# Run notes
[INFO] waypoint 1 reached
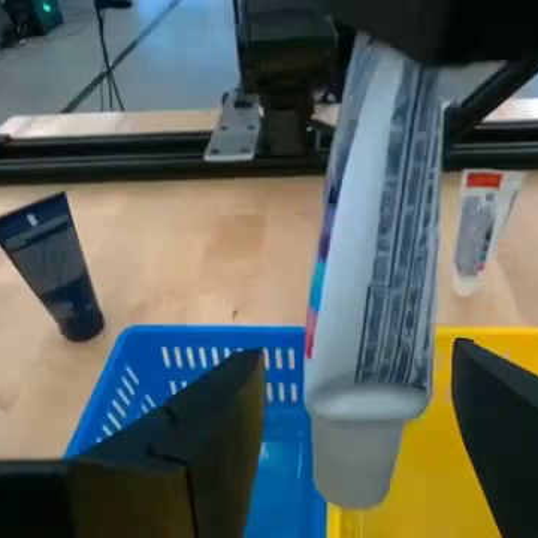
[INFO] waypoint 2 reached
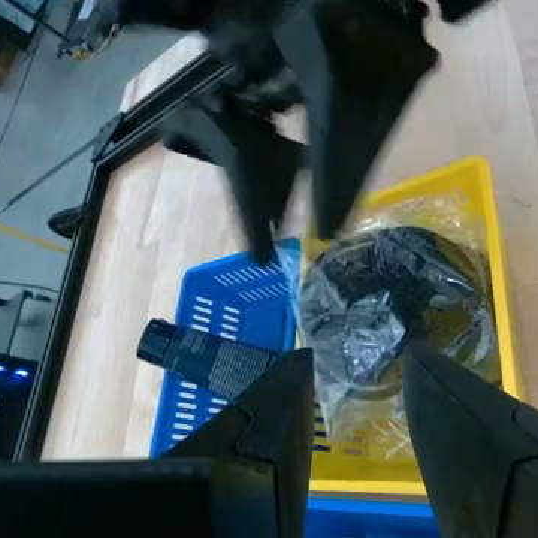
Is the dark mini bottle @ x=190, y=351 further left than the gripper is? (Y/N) Y
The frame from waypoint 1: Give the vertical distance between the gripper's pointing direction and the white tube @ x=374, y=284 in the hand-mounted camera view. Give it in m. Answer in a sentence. Relative to where the jaws point in the wrist view, the white tube @ x=374, y=284 is 0.031 meters up.
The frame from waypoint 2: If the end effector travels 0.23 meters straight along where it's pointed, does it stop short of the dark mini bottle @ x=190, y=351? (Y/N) N
